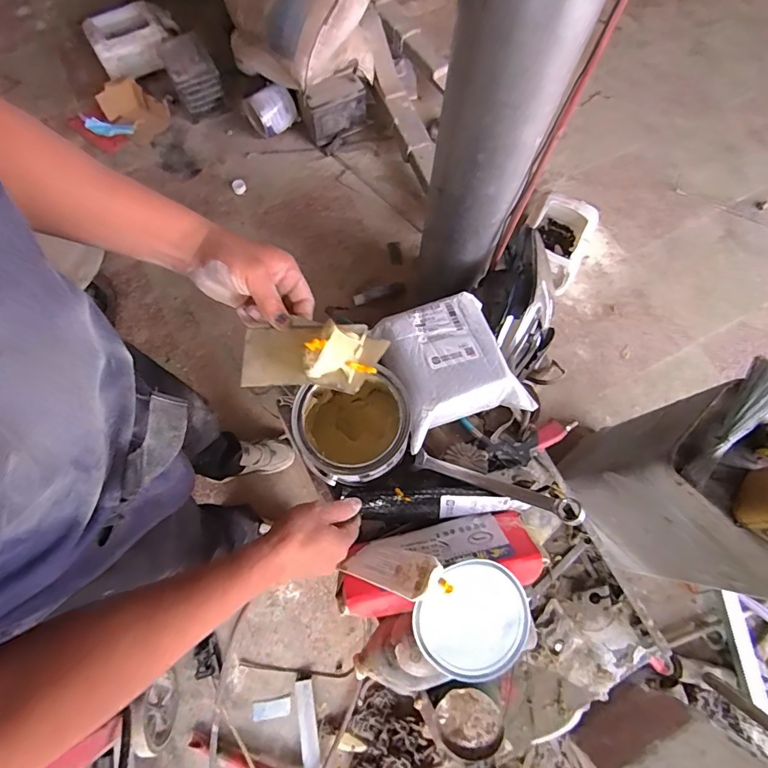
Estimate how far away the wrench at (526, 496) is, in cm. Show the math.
Edge pixels: (417, 453), (585, 517)
Actual size parallel to the image plane ~ 24.2 cm
Size in the image = sqrt((585 - 417)**2 + (517 - 453)**2) = 180 px
Focal length ~ 440 px
Depth = focal length * actual size / size in the image = 440 * 24.2 / 180 = 59.2 cm
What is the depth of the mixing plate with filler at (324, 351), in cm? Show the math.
Edge pixels: (244, 343), (385, 352)
Actual size parallel to the image plane ~ 14.9 cm
Size in the image = sqrt((385 - 244)**2 + (352 - 343)**2) = 141 px
Depth = focal length * actual size / size in the image = 440 * 14.9 / 141 = 46.5 cm
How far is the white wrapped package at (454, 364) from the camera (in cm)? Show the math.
Edge pixels: (432, 301), (474, 415)
Actual size parallel to the image plane ~ 17.9 cm
Size in the image = sqrt((474 - 432)**2 + (415 - 301)**2) = 121 px
Depth = focal length * actual size / size in the image = 440 * 17.9 / 121 = 65.1 cm
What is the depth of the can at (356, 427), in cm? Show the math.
Edge pixels: (285, 424), (410, 424)
Actual size parallel to the image plane ~ 17.6 cm
Size in the image = 410 - 285 = 125 px
Depth = focal length * actual size / size in the image = 440 * 17.6 / 125 = 62.0 cm
